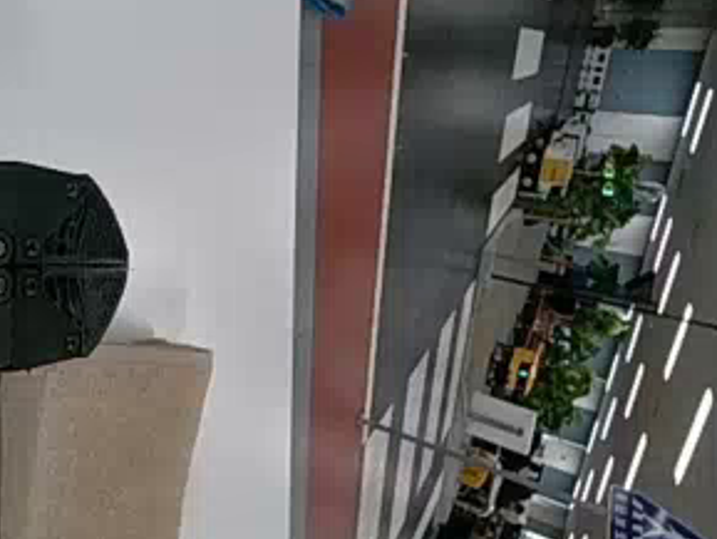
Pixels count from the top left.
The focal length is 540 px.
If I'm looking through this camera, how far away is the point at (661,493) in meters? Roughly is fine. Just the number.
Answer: 7.2
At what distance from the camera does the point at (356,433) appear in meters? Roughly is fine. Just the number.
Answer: 3.8
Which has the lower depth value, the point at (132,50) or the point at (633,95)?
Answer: point at (132,50)
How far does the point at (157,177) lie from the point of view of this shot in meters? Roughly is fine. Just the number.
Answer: 0.4
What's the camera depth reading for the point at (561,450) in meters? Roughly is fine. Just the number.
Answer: 11.8
